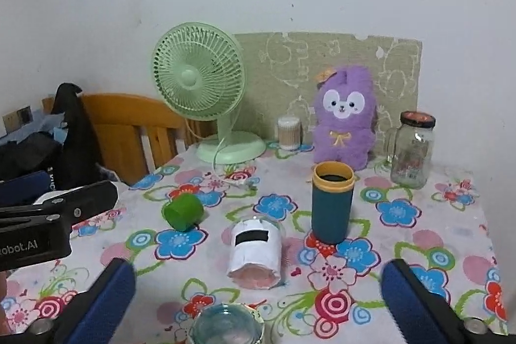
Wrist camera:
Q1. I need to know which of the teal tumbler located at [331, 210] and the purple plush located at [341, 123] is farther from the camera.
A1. The more distant is the purple plush.

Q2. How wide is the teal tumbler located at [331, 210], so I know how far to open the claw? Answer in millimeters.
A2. Somewhere near 57 mm.

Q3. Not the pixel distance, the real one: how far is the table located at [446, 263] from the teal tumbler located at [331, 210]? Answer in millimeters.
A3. 198 mm

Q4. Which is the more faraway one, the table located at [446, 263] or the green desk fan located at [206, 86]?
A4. The green desk fan is further.

